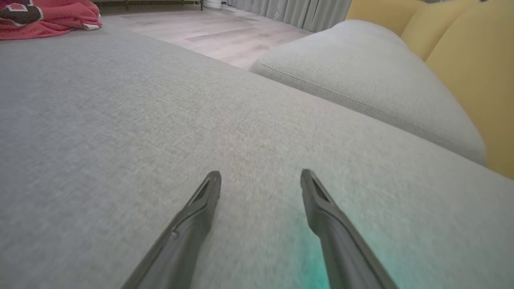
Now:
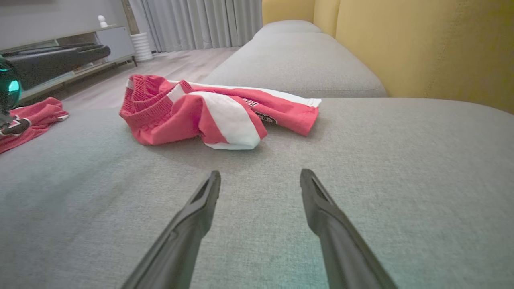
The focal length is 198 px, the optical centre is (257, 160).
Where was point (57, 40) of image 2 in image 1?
out of view
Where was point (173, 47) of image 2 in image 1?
[244, 6]
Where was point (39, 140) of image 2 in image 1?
[42, 43]
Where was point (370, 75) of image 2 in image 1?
[475, 131]
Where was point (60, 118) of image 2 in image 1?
[86, 26]
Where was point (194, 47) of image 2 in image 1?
[264, 14]
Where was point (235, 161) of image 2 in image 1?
hidden
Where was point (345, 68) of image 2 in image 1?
[448, 108]
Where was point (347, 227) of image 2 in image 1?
on the gripper
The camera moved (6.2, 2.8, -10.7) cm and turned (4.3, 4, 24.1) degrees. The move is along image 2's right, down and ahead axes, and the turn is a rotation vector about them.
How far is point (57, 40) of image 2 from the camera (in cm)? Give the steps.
Same point in image 1: out of view, so can't triangulate
Estimated depth ≈ 167.6 cm
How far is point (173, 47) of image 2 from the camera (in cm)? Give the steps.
Same point in image 1: (244, 6)
Lens distortion: small
Without the rotation = (244, 6) rotated by (-4.3, -4, -24.1) degrees = (175, 46)
Shift in x = 175 - 173 = 2 px, too small to triangulate
Estimated depth ≈ 340.2 cm
